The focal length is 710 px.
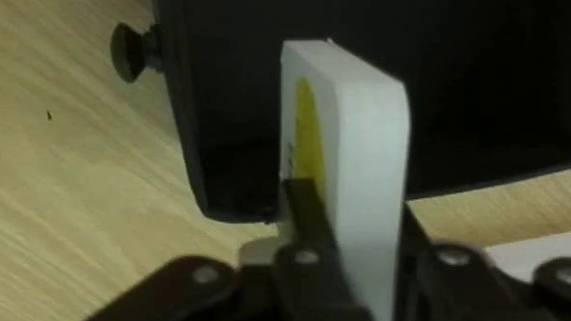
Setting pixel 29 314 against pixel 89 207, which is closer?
pixel 89 207

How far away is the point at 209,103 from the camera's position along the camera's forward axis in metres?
0.329

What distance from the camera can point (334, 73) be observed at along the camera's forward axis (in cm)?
14.8

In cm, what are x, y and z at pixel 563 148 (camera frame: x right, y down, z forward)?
(11.3, -0.5, 30.4)

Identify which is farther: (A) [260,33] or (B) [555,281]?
(A) [260,33]

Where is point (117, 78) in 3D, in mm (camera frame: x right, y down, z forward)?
(-76, -37, 316)

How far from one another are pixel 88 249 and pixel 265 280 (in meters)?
0.254

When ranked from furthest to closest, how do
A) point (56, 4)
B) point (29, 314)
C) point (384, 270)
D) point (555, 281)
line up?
1. point (29, 314)
2. point (56, 4)
3. point (384, 270)
4. point (555, 281)

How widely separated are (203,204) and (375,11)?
115mm

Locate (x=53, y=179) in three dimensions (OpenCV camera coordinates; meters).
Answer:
(-0.113, 0.009, 0.337)

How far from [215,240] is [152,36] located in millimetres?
122

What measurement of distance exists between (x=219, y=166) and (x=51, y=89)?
8.4 centimetres

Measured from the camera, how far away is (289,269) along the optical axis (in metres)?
0.124

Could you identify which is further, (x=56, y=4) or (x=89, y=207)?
(x=89, y=207)

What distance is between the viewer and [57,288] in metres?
0.373

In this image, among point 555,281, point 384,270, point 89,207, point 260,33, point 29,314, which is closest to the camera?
point 555,281

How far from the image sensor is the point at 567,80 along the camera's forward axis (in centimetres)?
31.3

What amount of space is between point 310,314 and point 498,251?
0.325 meters

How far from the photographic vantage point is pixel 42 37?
29.9cm

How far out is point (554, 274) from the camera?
127 mm

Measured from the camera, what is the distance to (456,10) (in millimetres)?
326

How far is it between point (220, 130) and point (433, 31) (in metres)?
0.108

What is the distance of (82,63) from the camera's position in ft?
1.013
